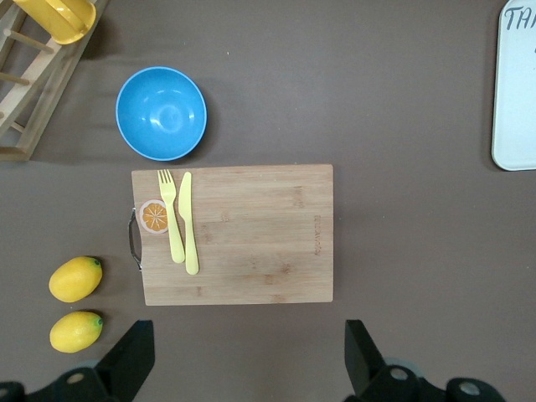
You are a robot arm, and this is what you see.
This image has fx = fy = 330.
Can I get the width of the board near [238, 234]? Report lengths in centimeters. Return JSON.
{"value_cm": 32.2}

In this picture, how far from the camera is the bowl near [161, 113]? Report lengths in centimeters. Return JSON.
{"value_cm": 51.0}

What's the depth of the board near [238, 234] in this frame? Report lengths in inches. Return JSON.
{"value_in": 21.4}

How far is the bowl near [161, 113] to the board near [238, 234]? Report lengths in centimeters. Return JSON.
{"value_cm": 22.9}

